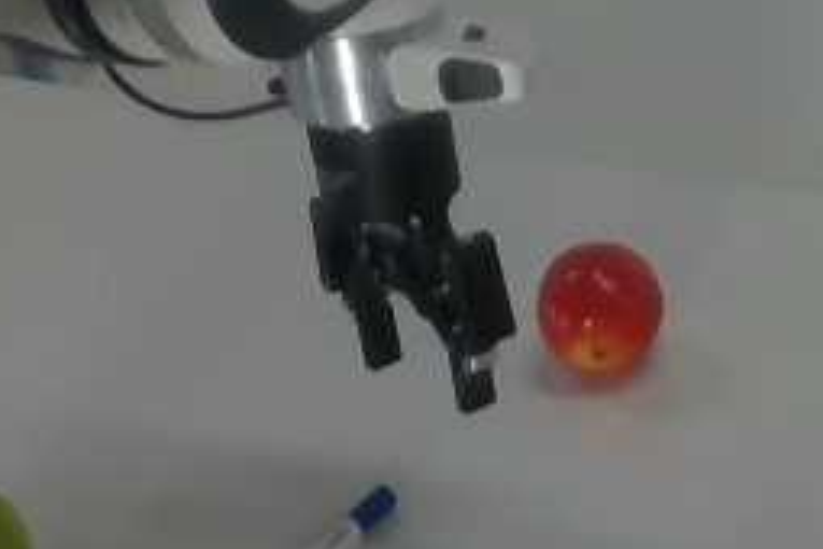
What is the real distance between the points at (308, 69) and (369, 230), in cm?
11.2
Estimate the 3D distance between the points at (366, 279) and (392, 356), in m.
0.060
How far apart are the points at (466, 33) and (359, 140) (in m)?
0.077
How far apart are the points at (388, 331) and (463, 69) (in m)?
0.200
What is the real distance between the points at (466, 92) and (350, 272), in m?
0.149
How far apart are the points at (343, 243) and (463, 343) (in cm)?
11.9
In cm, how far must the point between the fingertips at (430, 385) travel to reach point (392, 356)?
4.4
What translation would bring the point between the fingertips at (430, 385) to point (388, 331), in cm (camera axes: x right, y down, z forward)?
-2.7, -3.0, 2.7
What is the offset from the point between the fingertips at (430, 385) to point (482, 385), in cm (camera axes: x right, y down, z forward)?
3.4, -0.3, -4.8
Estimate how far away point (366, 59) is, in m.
0.974
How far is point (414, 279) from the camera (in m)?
1.033
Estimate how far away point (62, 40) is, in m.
0.933
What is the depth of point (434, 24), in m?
0.996
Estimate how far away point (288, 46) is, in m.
0.911
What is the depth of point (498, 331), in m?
1.022
